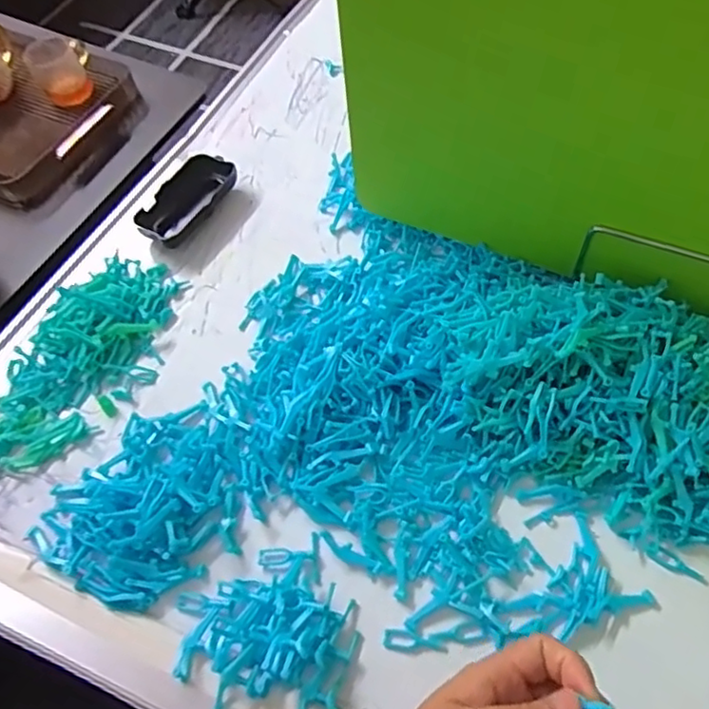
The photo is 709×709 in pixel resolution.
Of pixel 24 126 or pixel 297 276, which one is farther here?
pixel 24 126

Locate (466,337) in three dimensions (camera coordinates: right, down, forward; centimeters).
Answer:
(8.7, -1.3, 46.7)

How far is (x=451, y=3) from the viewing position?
1.542 ft

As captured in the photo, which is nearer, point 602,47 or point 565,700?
point 565,700

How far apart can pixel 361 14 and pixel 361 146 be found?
10.6cm

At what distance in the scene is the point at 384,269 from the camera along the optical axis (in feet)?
1.825

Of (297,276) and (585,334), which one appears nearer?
(585,334)

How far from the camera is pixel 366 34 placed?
0.448 metres

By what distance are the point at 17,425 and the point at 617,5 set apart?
0.603 m

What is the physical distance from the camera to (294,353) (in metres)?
0.523

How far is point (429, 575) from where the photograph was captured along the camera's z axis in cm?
43.0

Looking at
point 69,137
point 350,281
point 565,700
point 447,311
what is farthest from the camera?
point 69,137

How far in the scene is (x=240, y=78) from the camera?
2.397 feet

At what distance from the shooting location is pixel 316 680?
393 mm

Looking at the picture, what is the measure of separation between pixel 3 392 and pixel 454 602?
41.0cm

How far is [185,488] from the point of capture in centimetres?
45.9

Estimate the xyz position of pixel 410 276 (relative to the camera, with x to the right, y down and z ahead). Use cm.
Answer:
(5.1, -6.9, 54.4)

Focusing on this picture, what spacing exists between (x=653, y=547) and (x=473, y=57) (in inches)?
16.00

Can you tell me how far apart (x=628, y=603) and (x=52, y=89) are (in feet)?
2.903

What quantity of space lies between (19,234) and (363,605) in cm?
64.3

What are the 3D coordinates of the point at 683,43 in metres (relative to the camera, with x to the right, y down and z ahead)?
(0.291, -0.274, 0.515)

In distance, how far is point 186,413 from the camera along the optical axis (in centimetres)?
51.0

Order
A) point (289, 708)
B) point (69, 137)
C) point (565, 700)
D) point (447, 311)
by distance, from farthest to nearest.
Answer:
point (69, 137), point (447, 311), point (289, 708), point (565, 700)
